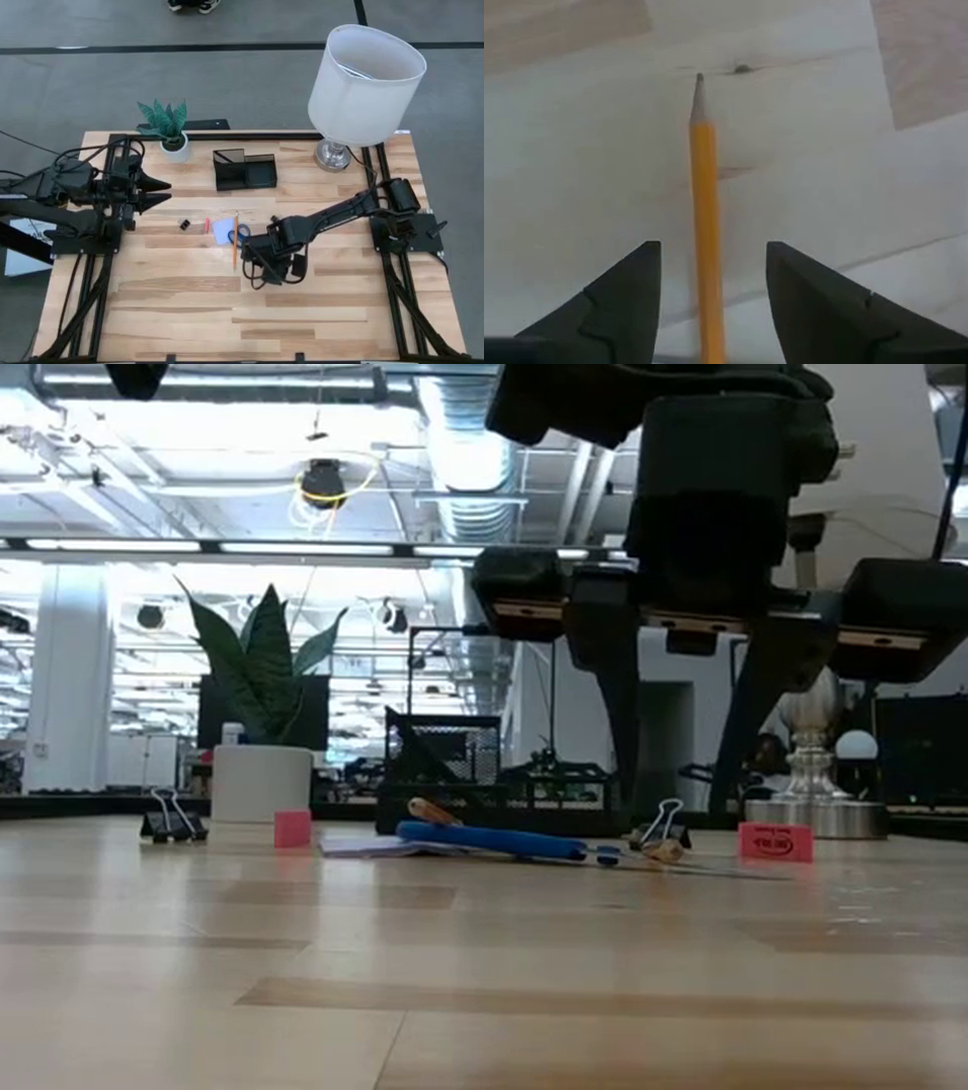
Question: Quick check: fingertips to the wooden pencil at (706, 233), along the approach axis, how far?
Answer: 26 mm.

